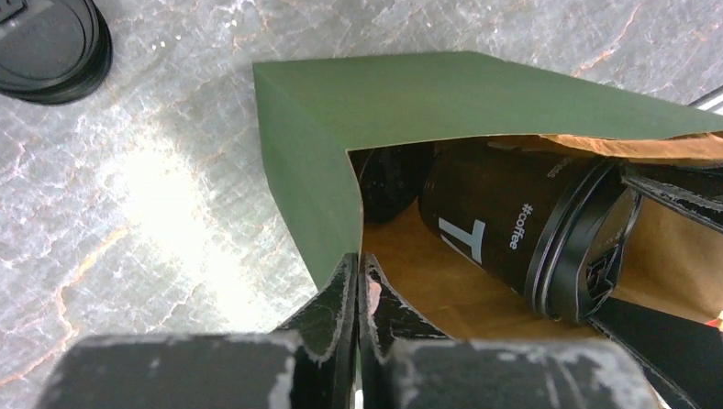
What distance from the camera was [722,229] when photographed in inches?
5.46

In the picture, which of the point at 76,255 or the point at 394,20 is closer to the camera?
the point at 76,255

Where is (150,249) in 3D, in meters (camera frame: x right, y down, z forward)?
(-0.192, 0.041, 0.359)

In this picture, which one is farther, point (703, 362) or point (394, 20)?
point (394, 20)

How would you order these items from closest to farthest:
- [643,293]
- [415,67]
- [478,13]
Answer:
1. [643,293]
2. [415,67]
3. [478,13]

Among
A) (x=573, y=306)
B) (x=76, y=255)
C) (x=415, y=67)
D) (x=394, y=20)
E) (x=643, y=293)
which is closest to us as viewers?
(x=573, y=306)

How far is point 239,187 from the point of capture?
373 mm

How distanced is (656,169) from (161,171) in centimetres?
35.2

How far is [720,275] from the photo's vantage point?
0.643 ft

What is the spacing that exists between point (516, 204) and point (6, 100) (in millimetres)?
371

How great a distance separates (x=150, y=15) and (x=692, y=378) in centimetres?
41.7

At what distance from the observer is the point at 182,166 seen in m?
0.353

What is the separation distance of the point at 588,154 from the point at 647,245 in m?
0.080

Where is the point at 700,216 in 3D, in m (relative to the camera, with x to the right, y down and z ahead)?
(0.126, 0.005, 0.145)

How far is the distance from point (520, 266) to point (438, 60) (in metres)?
0.224

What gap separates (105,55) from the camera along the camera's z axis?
0.940ft

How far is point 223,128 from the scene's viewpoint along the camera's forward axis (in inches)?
14.04

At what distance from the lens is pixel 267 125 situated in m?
0.307

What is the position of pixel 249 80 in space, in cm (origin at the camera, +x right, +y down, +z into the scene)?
(-10.0, -11.1, 35.5)

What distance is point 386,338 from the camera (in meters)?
0.073

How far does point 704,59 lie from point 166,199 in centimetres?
69.2

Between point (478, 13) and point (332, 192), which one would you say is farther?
point (478, 13)

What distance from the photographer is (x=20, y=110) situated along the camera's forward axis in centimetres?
30.6
